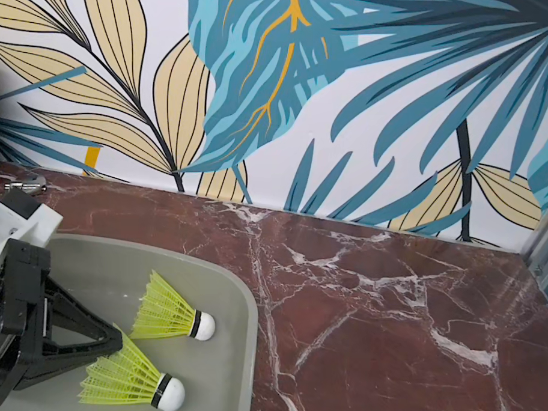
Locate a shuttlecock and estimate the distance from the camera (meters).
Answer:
(134, 380), 0.301 meters

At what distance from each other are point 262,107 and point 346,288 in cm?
25.5

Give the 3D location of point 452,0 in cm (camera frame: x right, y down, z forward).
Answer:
(19.5, -21.3, 52.5)

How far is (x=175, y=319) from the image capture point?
14.49 inches

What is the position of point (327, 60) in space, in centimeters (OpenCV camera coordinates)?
(6.3, -16.9, 55.6)

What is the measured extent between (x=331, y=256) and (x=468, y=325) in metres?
0.17

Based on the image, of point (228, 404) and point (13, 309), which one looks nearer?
point (13, 309)

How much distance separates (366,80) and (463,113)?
0.431 ft

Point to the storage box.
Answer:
[239, 328]

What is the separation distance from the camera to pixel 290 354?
40.4 centimetres

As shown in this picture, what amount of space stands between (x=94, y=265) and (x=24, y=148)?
0.34 metres

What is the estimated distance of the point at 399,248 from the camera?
0.59 meters

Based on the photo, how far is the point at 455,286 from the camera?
0.54m

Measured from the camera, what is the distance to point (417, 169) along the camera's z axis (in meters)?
0.62

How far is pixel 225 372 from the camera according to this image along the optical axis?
360mm

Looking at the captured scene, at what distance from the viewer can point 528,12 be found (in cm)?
53.0

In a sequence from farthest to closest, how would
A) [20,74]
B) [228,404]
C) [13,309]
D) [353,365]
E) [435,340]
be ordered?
[20,74] → [435,340] → [353,365] → [228,404] → [13,309]

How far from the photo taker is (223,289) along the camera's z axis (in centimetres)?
38.8
